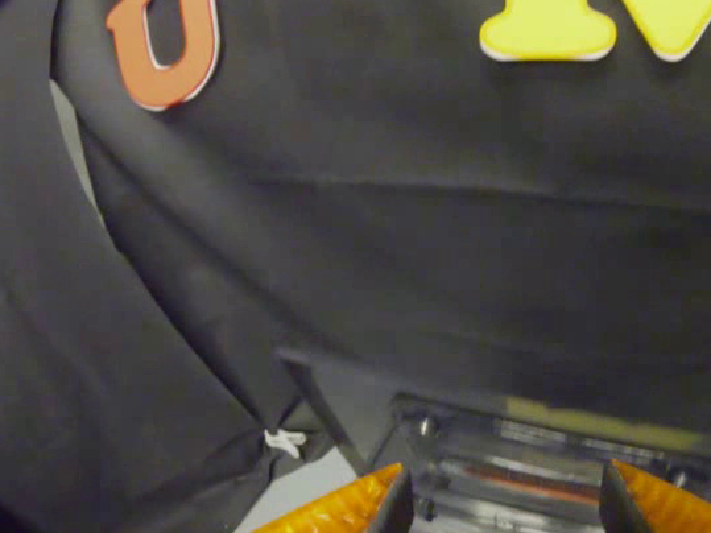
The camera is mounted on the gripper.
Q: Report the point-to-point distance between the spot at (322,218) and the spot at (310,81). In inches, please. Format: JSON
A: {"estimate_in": 9.5}
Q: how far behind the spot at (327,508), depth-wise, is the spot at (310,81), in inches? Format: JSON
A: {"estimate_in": 14.7}
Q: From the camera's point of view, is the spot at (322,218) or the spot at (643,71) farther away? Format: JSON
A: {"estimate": "spot at (322,218)"}
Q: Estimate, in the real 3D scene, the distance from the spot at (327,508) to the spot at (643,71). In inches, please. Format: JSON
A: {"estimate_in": 16.4}
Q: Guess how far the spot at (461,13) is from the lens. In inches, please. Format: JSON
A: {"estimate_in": 13.3}
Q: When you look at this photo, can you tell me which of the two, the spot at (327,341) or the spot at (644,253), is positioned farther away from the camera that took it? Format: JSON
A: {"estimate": "spot at (327,341)"}
